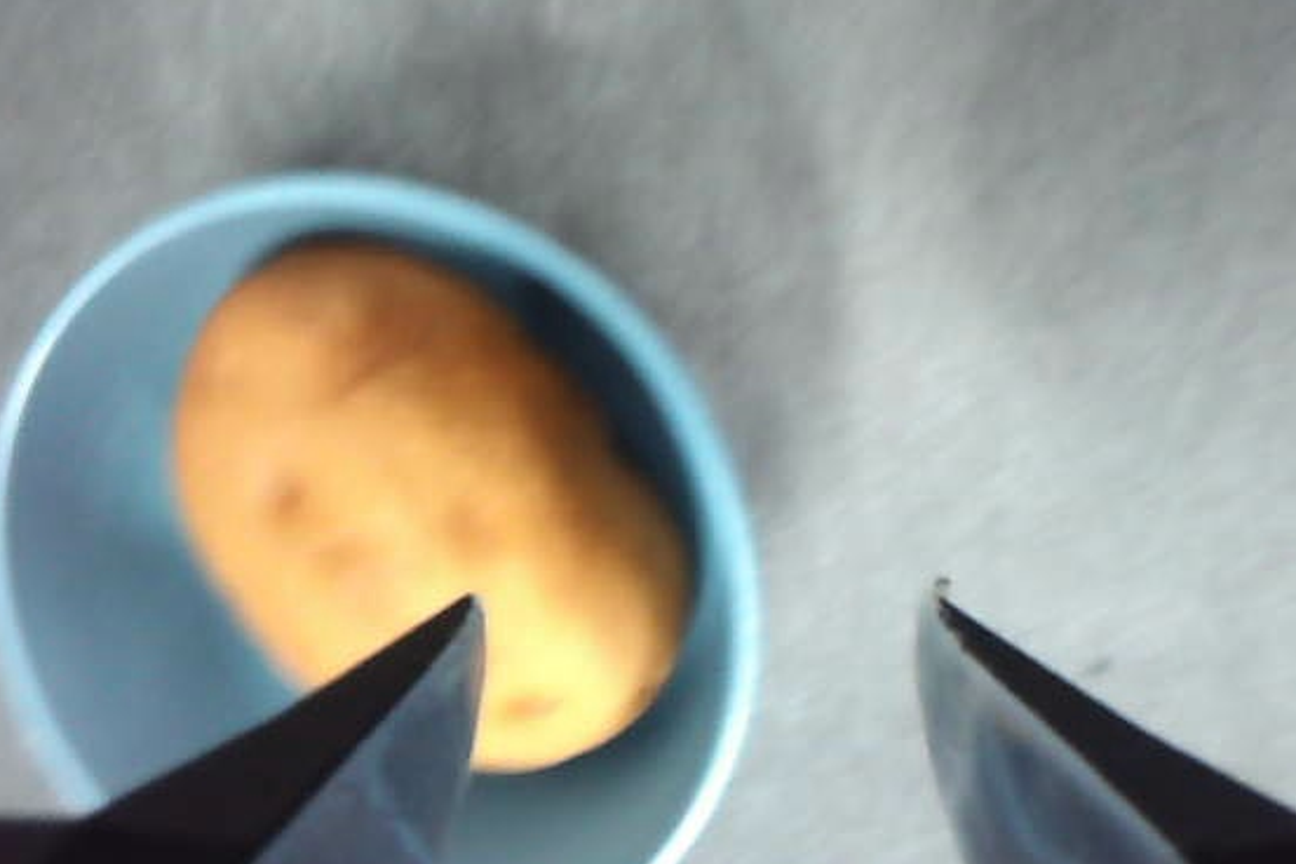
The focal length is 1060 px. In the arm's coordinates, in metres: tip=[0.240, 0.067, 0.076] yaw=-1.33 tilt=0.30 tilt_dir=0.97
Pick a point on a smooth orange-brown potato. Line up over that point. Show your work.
Smooth orange-brown potato: at (390, 456)
Going straight down, the gripper lands at: (729, 593)
Gap right in the picture: about -0.048 m
Gap up in the picture: about 0.017 m
Picture right, in the arm's axes = (cos(yaw), sin(yaw)) = (cos(-1.33), sin(-1.33)) = (0.238, -0.971)
Picture up, in the arm's axes = (-sin(yaw), cos(yaw)) = (0.971, 0.238)
Move = gap right * picture right + gap up * picture up = -0.048 * (0.238, -0.971) + 0.017 * (0.971, 0.238) = (0.005, 0.051) m
Goal = tip + move = (0.240, 0.067) + (0.005, 0.051) = (0.245, 0.118) m
Length of the move = sqrt(0.005^2 + 0.051^2) = 0.051 m
Lined up before the move (within 0.02 m)? 0.051 >= 0.02, so no
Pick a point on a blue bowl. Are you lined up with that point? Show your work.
Blue bowl: at (127, 667)
Going straight down, the gripper lands at: (729, 593)
Gap right in the picture: about -0.106 m
Gap up in the picture: about -0.025 m
Picture right, in the arm's axes = (cos(yaw), sin(yaw)) = (cos(-1.33), sin(-1.33)) = (0.238, -0.971)
Picture up, in the arm's axes = (-sin(yaw), cos(yaw)) = (0.971, 0.238)
Move = gap right * picture right + gap up * picture up = -0.106 * (0.238, -0.971) + (-0.025) * (0.971, 0.238) = (-0.050, 0.097) m
Goal = tip + move = (0.240, 0.067) + (-0.050, 0.097) = (0.190, 0.164) m
Length of the move = sqrt((-0.050)^2 + 0.097^2) = 0.109 m
Lined up (within 0.02 m)? 0.109 >= 0.02, so no
